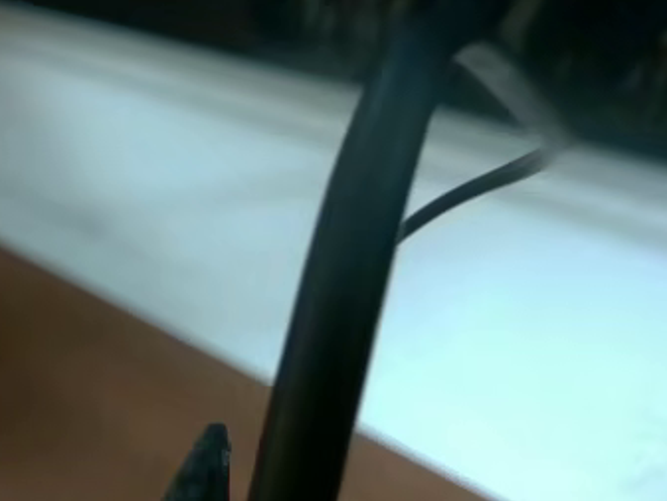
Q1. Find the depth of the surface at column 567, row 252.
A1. 50.7 cm.

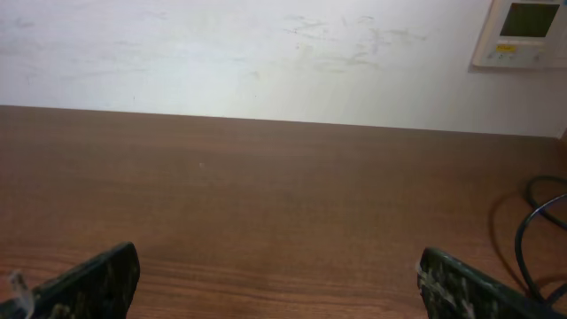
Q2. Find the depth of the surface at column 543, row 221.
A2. 37.7 cm.

